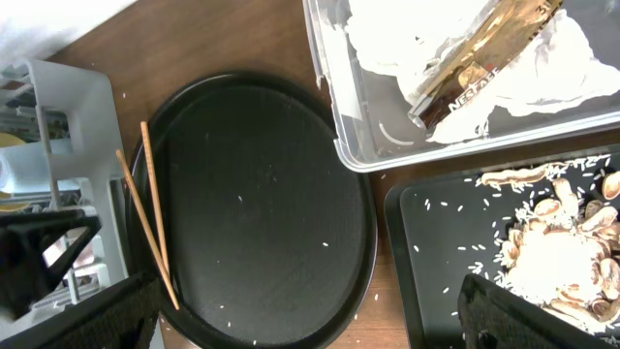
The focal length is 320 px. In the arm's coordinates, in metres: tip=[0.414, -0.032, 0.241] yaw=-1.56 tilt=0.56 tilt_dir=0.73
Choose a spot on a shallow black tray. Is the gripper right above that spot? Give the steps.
Shallow black tray: at (438, 229)
Spot straight below the gripper: (399, 204)
Error right in the picture ≈ 0.037 m
Error up in the picture ≈ -0.021 m
Picture right, in the arm's axes = (cos(yaw), sin(yaw)) = (cos(-1.56), sin(-1.56)) = (0.011, -1.000)
Picture up, in the arm's axes = (-sin(yaw), cos(yaw)) = (1.000, 0.011)
Move = error right × picture right + error up × picture up = 0.037 × (0.011, -1.000) + (-0.021) × (1.000, 0.011) = (-0.021, -0.037) m
New position = tip + move = (0.414, -0.032) + (-0.021, -0.037) = (0.393, -0.069) m
Length of the move = √((-0.021)² + (-0.037)²) = 0.043 m
Lined up (within 0.02 m)? 0.043 ≥ 0.02, so no
